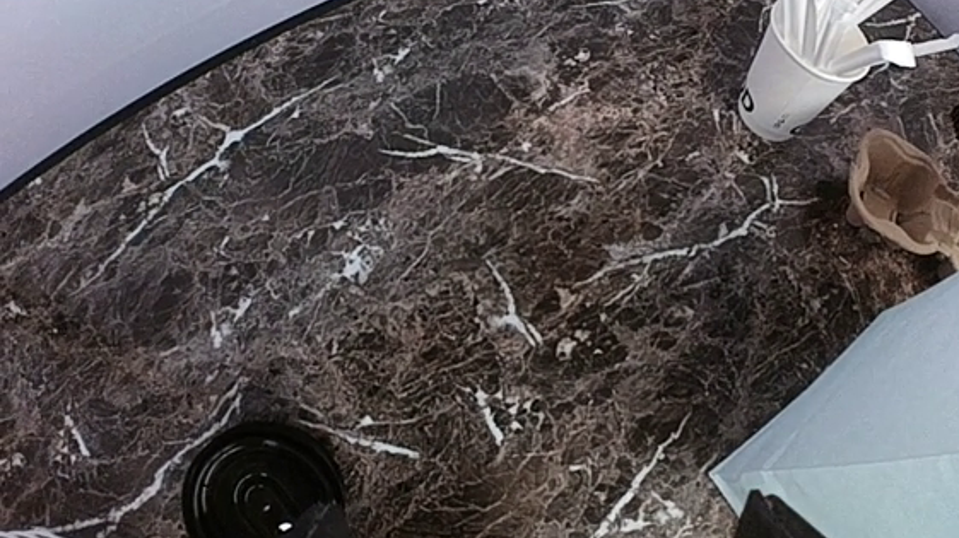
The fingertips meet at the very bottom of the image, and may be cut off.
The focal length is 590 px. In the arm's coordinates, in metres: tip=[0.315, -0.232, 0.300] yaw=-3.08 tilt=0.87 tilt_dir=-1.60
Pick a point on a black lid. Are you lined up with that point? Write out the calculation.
Black lid: pixel (257, 475)
Where the gripper would land if it went straight down: (498, 501)
Gap right in the image ≈ -0.132 m
Gap up in the image ≈ 0.006 m
Image right, in the arm's axes = (cos(yaw), sin(yaw)) = (cos(-3.08), sin(-3.08)) = (-0.998, -0.062)
Image up, in the arm's axes = (-sin(yaw), cos(yaw)) = (0.062, -0.998)
Move = gap right × image right + gap up × image up = -0.132 × (-0.998, -0.062) + 0.006 × (0.062, -0.998) = (0.132, 0.002) m
Target = tip + move = (0.315, -0.232) + (0.132, 0.002) = (0.447, -0.230) m
Length of the move = √(0.132² + 0.002²) = 0.132 m
Lined up (within 0.02 m)? 0.132 ≥ 0.02, so no
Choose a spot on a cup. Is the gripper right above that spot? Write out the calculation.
Cup: pixel (788, 91)
Where the gripper would land if it went straight down: (498, 501)
Gap right in the image ≈ 0.216 m
Gap up in the image ≈ 0.279 m
Image right, in the arm's axes = (cos(yaw), sin(yaw)) = (cos(-3.08), sin(-3.08)) = (-0.998, -0.062)
Image up, in the arm's axes = (-sin(yaw), cos(yaw)) = (0.062, -0.998)
Move = gap right × image right + gap up × image up = 0.216 × (-0.998, -0.062) + 0.279 × (0.062, -0.998) = (-0.198, -0.292) m
Target = tip + move = (0.315, -0.232) + (-0.198, -0.292) = (0.117, -0.524) m
Length of the move = √((-0.198)² + (-0.292)²) = 0.353 m
Lined up (within 0.02 m)? 0.353 ≥ 0.02, so no
